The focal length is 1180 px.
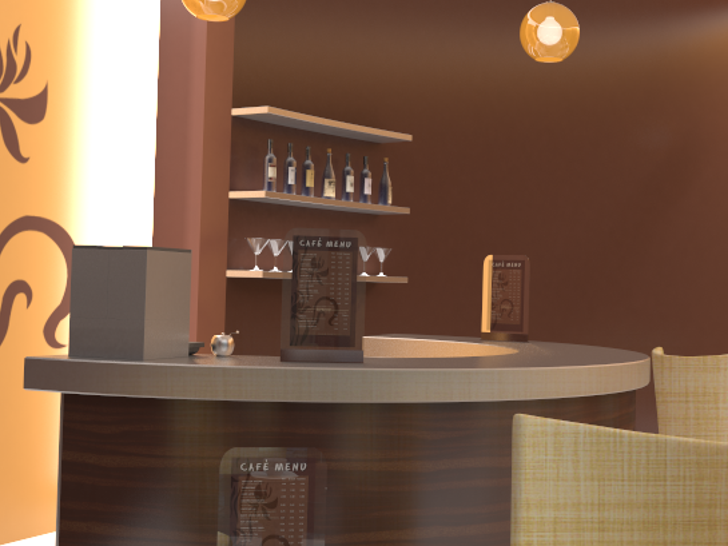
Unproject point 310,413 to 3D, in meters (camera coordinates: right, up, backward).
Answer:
(-0.15, -0.41, -3.47)

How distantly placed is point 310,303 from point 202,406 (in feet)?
1.54

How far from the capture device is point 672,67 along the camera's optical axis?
8.91 metres

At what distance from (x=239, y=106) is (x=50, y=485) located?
7.36 feet

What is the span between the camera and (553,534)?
3.02 meters

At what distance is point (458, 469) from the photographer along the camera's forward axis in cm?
360

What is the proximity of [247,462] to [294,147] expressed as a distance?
4618mm

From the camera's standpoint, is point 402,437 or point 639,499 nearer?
point 639,499

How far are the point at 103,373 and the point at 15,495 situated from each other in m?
2.93

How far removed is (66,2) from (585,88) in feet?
12.6

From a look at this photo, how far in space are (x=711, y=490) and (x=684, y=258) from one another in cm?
644

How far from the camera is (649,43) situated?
347 inches

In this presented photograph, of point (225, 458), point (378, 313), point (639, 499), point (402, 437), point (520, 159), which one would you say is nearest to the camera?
point (225, 458)

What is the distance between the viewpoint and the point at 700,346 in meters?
9.03

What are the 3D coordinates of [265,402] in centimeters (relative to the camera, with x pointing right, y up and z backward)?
(-29, -38, -347)

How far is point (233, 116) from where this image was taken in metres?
6.41

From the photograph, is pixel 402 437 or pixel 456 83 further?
pixel 456 83

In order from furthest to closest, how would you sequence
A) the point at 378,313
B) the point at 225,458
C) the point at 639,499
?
the point at 378,313, the point at 639,499, the point at 225,458

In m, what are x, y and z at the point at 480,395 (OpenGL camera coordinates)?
(0.35, -0.37, -3.58)

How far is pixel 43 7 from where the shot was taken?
20.4 feet

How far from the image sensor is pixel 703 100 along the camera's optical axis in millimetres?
9039

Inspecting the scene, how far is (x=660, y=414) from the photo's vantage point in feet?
23.6
